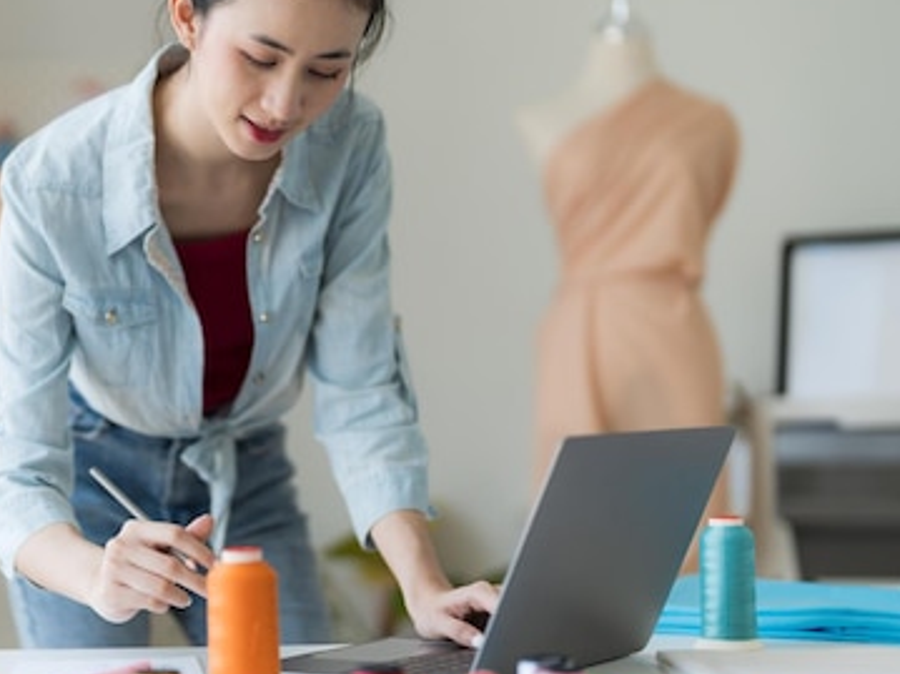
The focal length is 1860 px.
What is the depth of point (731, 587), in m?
1.62
